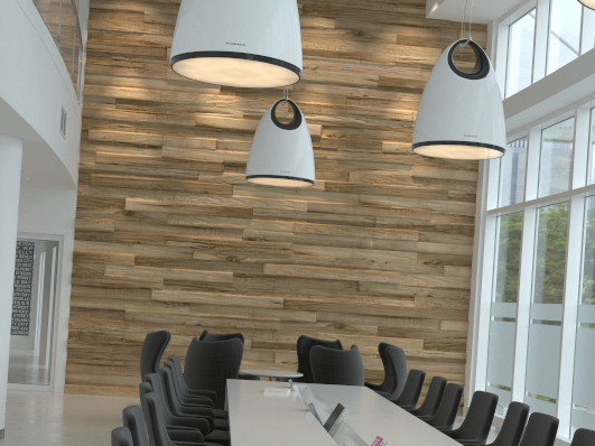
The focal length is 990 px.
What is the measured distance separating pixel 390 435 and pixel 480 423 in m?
1.41

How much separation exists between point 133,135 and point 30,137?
5.08 metres

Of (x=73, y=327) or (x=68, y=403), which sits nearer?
(x=68, y=403)

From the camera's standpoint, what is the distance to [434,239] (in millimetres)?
15484

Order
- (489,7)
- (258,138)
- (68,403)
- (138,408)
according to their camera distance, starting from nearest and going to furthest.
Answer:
(138,408), (258,138), (68,403), (489,7)

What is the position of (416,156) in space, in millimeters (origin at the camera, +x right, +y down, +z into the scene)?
(1854, -1032, 15559)

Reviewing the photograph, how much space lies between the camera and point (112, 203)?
15351mm

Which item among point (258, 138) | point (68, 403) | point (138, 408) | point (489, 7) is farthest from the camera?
point (489, 7)

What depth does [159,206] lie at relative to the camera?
50.3 ft

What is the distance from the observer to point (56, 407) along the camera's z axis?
521 inches

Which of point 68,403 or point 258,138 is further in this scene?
point 68,403

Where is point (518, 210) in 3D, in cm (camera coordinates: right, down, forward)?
(315, -18, 1414)

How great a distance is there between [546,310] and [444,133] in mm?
4971

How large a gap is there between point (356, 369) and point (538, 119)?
466 centimetres

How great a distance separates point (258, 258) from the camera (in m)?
15.3

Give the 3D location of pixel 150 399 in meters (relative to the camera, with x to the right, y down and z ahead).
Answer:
(-0.87, 1.05, 5.86)

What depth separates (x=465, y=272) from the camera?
15.4m

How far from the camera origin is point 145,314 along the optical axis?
15.2m

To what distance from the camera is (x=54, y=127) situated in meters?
11.2

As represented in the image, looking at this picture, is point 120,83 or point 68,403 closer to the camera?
point 68,403

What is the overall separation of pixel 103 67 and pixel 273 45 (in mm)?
9581

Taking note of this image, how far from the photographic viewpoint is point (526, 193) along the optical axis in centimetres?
1373

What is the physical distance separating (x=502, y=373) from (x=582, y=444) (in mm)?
9016
